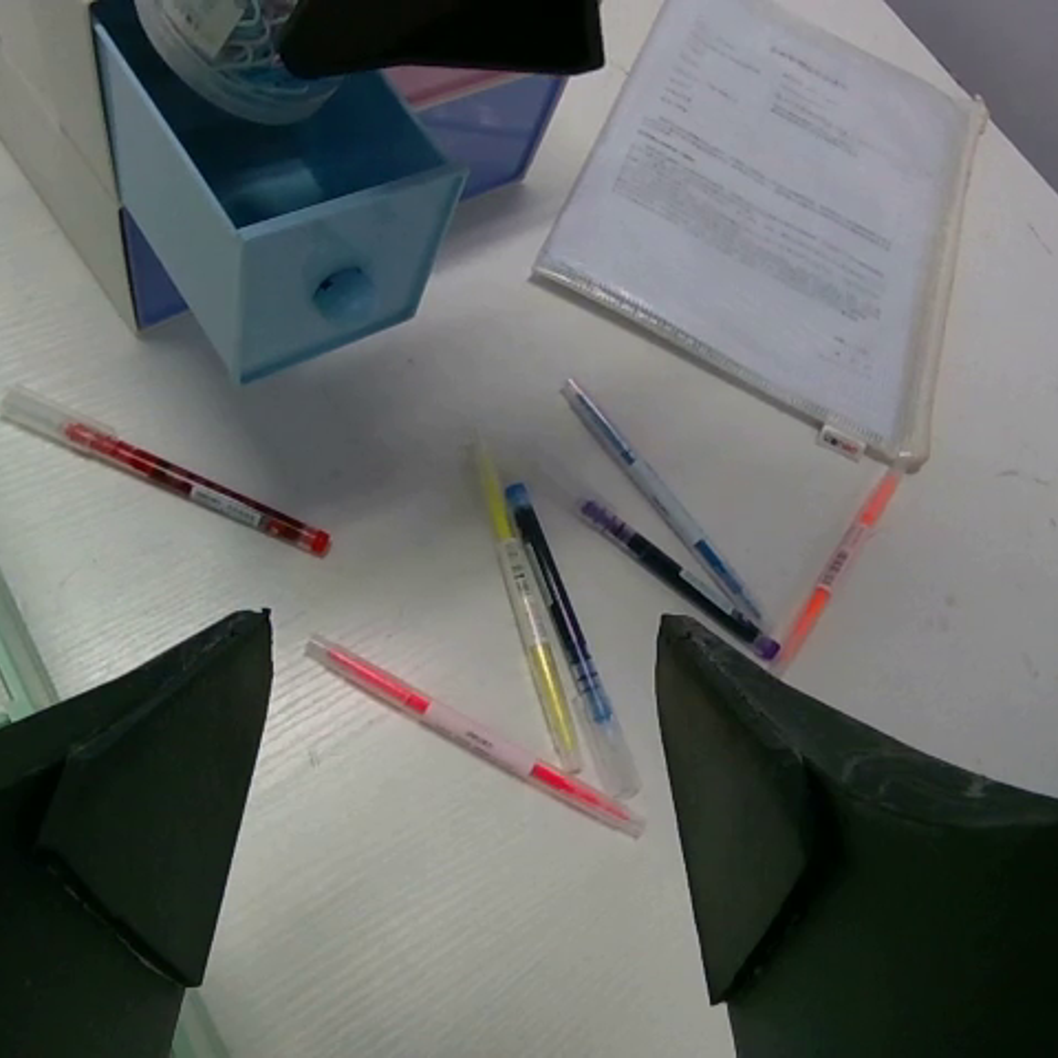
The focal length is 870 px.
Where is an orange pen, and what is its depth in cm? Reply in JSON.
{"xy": [871, 512], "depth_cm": 44.9}
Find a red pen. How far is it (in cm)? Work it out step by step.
Position in the image: (34, 413)
Opposite edges: (6, 399), (324, 551)
Span in the image = √((324 - 6)² + (551 - 399)²) = 352 px
Physical span ≈ 14.0 cm
Depth = focal length · physical span / span in the image = 870 · 14.0 / 352 = 34.6 cm
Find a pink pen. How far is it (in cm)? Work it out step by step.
Position in the image: (459, 728)
Opposite edges: (310, 644), (640, 831)
Span in the image = √((640 - 310)² + (831 - 644)²) = 379 px
Physical span ≈ 15.3 cm
Depth = focal length · physical span / span in the image = 870 · 15.3 / 379 = 35.1 cm
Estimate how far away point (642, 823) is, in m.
0.353
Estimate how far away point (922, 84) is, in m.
0.615
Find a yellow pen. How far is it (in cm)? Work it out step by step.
Position in the image: (534, 627)
Opposite edges: (479, 441), (575, 769)
Span in the image = √((575 - 479)² + (769 - 441)²) = 342 px
Physical span ≈ 15.2 cm
Depth = focal length · physical span / span in the image = 870 · 15.2 / 342 = 38.7 cm
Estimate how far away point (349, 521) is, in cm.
37.0
